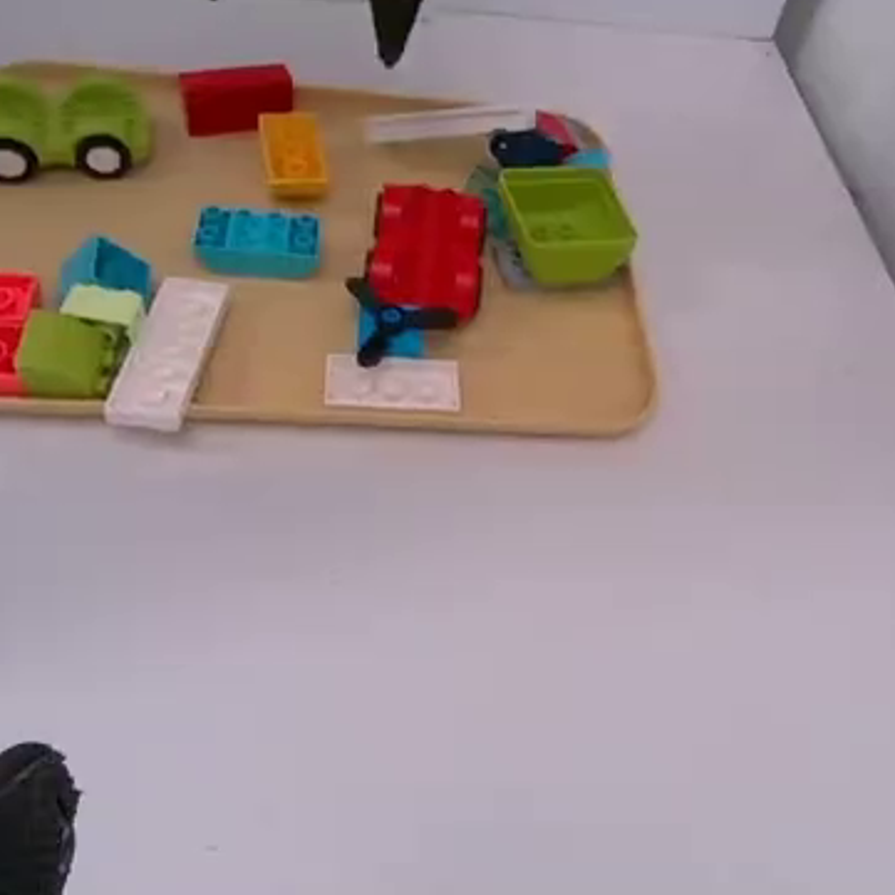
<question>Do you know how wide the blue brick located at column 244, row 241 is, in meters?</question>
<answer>0.035</answer>
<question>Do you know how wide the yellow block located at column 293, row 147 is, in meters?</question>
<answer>0.035</answer>
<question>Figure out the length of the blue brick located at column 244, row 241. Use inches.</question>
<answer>2.5</answer>
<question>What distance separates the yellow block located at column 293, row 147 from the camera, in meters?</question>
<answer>0.558</answer>
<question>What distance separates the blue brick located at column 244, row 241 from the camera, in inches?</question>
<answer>19.9</answer>
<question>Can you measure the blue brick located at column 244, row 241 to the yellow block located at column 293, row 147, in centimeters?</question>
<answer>8.4</answer>
